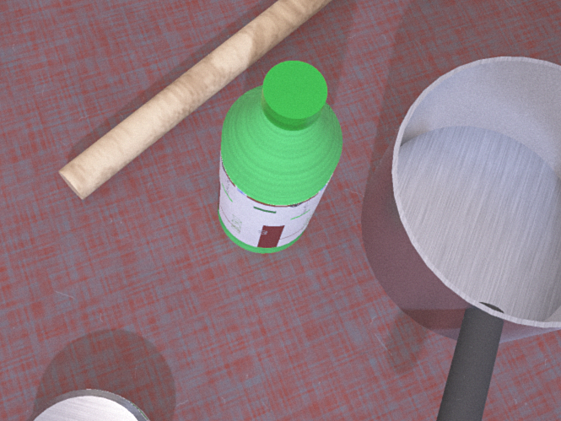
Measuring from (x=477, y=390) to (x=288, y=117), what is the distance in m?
0.17

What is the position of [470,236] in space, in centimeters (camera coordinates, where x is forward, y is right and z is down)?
(48.8, 13.5, 1.9)

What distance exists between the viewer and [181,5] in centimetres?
52.7

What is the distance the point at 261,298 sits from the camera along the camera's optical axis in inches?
18.23

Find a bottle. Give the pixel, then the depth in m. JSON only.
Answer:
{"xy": [277, 158], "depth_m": 0.340}

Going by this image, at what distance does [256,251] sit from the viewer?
0.47 meters

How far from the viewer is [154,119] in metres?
0.47

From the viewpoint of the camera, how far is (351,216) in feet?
1.60

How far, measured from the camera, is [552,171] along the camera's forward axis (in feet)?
1.68

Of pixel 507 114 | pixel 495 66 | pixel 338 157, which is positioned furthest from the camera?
pixel 507 114

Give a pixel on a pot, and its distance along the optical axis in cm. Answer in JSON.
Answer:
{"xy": [509, 213], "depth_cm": 49.7}

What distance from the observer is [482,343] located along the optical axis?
0.37 meters

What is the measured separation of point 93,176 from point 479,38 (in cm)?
31.9

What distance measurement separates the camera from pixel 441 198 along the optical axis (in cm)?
49.5

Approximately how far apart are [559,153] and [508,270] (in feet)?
0.31

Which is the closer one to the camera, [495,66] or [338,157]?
[338,157]

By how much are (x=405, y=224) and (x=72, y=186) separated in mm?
220

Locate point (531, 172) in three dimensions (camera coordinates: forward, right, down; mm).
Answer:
(509, 187, -28)

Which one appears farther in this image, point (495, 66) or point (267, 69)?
point (267, 69)
